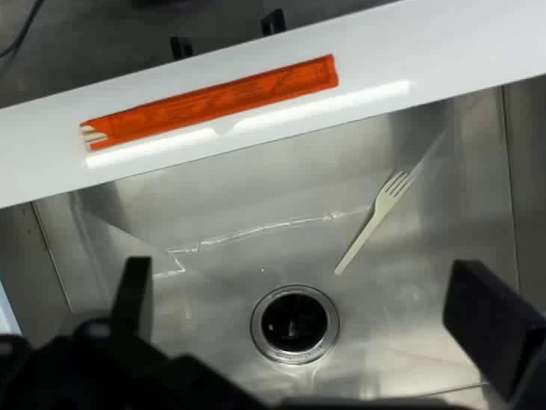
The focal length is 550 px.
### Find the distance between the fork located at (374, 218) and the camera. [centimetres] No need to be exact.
69cm

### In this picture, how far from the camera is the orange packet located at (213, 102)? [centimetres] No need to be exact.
46cm

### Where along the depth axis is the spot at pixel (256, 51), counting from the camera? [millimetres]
453mm

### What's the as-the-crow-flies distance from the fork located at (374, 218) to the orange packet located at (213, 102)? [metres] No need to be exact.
0.31m

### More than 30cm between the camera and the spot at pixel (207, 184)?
yes

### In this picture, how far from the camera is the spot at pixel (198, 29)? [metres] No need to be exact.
1.22m

